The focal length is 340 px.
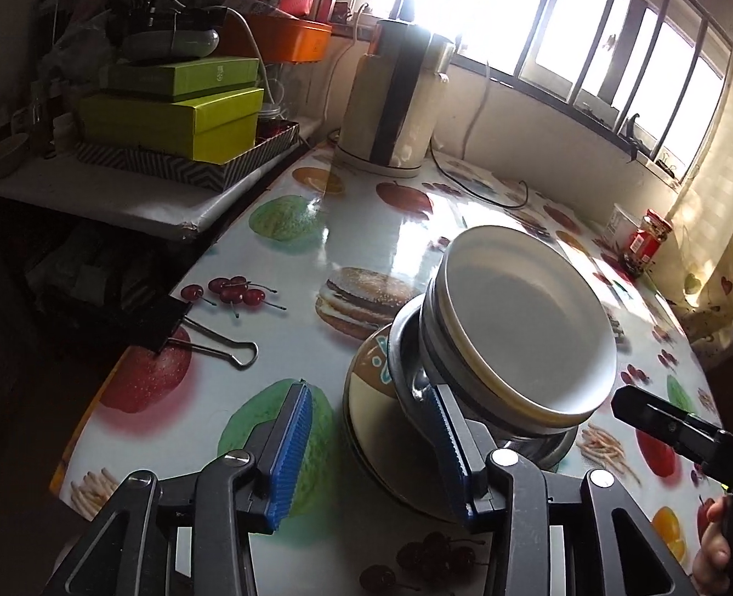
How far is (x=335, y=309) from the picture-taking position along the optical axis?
0.877 feet

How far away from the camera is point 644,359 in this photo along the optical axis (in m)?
0.33

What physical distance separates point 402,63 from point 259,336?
33.8 centimetres

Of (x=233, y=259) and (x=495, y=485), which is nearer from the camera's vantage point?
(x=495, y=485)

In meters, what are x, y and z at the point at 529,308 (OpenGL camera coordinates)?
(0.095, -0.006, -0.179)

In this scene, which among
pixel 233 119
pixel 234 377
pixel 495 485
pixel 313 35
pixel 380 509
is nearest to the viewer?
pixel 495 485

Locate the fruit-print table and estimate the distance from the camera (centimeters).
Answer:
(281,246), 30.6 centimeters

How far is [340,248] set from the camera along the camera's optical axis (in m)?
0.33

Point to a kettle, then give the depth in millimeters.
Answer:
[397,103], 357 millimeters

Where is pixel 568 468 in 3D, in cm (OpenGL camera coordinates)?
(15.8, -13.1, -20.2)

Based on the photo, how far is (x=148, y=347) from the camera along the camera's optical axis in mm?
198

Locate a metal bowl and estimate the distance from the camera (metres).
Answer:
[407,356], 0.167 metres

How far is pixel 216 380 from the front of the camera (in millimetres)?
198

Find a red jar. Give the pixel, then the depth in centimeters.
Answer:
(646,239), 46.0 centimeters

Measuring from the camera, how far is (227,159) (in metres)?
0.41

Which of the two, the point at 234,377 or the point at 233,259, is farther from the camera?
the point at 233,259

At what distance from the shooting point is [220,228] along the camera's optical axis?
1.188 ft

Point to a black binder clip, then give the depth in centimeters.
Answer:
(159, 323), 21.3 centimeters

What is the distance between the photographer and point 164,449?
15.5 centimetres

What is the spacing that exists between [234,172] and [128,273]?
0.34m

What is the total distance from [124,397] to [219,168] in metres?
0.27

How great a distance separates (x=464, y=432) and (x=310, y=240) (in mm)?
268
